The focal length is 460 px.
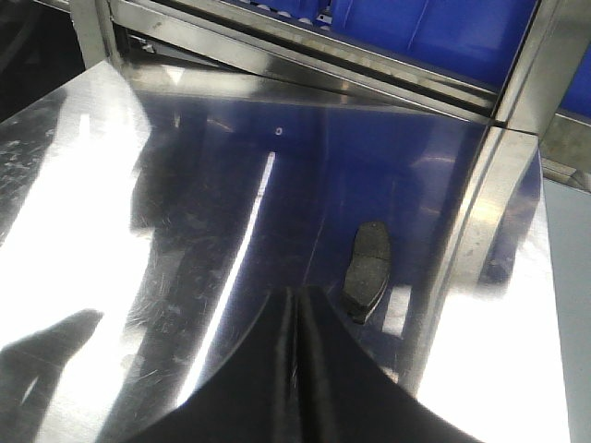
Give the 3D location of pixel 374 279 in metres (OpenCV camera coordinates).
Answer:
(0.065, 0.060, 0.373)

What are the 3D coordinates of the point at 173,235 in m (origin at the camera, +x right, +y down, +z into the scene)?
(-0.109, 0.027, 0.408)

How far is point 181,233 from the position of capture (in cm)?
40.2

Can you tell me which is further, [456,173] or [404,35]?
[404,35]

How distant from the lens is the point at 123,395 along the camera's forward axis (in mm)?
303

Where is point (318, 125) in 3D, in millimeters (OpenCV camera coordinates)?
(30, -103, 583)

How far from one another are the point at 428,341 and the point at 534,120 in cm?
37.4

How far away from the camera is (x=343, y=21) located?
2.221ft

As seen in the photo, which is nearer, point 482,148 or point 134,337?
point 134,337

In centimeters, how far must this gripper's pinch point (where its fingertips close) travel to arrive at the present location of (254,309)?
23.8

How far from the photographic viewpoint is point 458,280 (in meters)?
0.403

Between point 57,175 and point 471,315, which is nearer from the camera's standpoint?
point 471,315

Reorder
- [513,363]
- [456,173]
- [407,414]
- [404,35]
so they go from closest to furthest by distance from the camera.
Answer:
[407,414] < [513,363] < [456,173] < [404,35]

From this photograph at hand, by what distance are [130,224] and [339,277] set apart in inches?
7.77

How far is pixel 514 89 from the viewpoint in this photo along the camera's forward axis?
1.870 feet

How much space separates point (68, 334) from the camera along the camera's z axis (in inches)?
13.23

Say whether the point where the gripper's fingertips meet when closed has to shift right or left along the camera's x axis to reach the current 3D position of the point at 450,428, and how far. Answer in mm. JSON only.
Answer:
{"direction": "right", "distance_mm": 21}

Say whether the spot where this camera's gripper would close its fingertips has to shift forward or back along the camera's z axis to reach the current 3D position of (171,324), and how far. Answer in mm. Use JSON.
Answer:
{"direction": "forward", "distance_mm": 211}

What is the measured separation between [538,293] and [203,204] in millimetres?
315

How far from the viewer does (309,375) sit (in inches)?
3.44

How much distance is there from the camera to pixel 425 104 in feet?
2.067

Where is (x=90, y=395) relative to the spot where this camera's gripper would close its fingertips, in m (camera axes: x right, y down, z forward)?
(-0.134, 0.095, 0.183)

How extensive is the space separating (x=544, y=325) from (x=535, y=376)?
0.168 feet

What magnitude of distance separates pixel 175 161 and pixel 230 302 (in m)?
0.207

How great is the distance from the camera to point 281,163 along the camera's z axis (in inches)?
19.50

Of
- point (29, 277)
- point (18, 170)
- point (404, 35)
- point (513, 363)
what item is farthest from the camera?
point (404, 35)

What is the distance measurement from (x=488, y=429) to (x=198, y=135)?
411 mm
